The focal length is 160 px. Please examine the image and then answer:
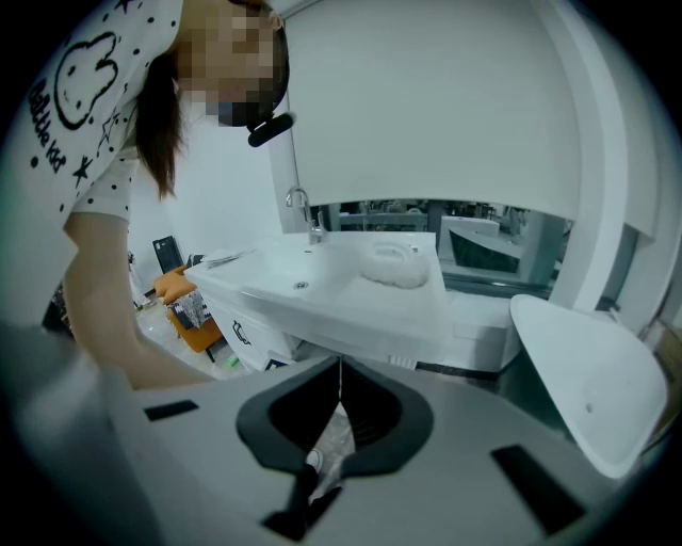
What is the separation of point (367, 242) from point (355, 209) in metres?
0.923

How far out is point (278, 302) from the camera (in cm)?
29.7

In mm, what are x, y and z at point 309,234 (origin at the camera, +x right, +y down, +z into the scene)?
(-154, -179, 705)

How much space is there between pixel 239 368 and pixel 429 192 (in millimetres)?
1521

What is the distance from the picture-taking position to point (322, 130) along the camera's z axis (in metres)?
0.684

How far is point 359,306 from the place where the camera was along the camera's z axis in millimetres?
288

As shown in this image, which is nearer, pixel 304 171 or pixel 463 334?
pixel 463 334

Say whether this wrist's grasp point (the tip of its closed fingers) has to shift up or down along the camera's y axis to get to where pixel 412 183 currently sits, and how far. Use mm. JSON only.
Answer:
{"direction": "up", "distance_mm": 463}

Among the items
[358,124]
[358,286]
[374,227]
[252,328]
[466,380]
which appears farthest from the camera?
[374,227]

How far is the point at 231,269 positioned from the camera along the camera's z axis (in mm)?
661

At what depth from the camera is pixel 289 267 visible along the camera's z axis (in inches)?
27.75

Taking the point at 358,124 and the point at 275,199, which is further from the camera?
the point at 275,199

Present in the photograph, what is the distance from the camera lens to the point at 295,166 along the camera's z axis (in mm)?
845

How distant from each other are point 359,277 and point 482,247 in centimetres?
125.2

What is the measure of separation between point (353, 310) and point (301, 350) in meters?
0.317

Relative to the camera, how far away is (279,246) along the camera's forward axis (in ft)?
2.551

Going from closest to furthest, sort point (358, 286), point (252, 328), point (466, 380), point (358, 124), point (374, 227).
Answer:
1. point (358, 286)
2. point (252, 328)
3. point (358, 124)
4. point (466, 380)
5. point (374, 227)

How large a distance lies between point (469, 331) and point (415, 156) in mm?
857

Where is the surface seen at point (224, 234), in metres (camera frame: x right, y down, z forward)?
(-0.991, -0.329, 1.138)

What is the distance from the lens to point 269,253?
78.9 cm

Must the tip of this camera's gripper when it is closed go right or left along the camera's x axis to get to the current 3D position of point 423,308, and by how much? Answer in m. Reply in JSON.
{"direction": "right", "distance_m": 0.141}

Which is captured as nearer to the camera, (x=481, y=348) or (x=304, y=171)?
(x=481, y=348)

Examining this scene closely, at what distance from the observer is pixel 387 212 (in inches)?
53.11

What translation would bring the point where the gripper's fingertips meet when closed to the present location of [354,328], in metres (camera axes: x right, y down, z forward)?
(0.023, 0.030, 0.128)

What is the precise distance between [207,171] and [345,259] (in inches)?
55.13

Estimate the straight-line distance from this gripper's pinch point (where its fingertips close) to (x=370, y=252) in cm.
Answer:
31.4

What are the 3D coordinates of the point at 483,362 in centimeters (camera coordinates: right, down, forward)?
(78.9, 50.0, 67.1)
